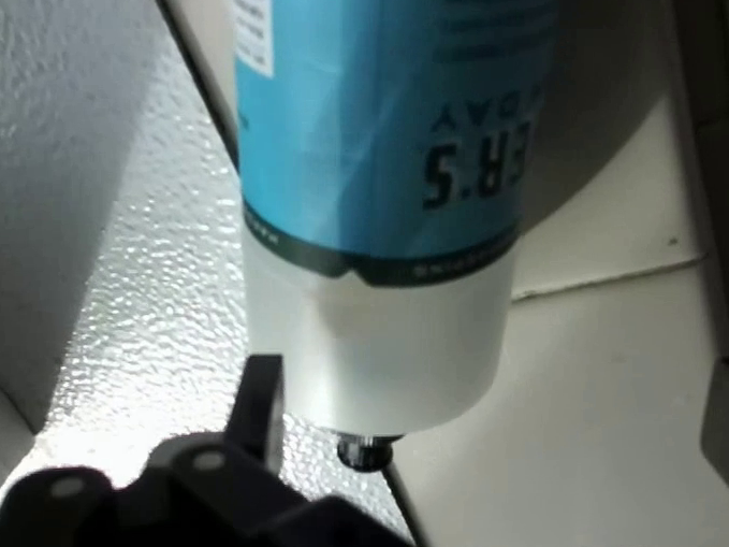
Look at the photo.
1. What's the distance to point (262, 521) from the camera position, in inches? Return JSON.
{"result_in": 3.8}
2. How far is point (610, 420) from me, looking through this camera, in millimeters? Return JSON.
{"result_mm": 233}
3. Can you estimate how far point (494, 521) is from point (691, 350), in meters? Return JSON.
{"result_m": 0.093}
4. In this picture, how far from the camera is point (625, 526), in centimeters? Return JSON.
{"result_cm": 25.3}
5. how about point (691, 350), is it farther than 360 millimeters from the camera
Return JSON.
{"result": false}
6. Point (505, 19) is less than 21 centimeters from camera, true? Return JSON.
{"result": true}
